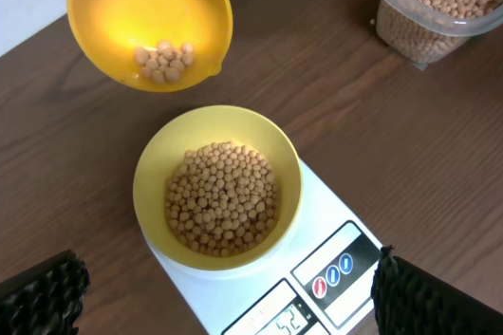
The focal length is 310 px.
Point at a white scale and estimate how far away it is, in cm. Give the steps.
Pixel: (297, 293)
Edges: (197, 316), (364, 225)
Span in the image = sqrt((364 - 197)^2 + (316 - 225)^2) = 190 px
Physical span ≈ 15.5 cm
Distance from the camera = focal length * physical span / span in the image = 310 * 15.5 / 190 = 25.3 cm
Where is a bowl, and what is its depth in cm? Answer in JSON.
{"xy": [218, 124], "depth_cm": 25.1}
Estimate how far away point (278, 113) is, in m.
0.33
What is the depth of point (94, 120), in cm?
34.4
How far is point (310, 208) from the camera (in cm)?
26.5
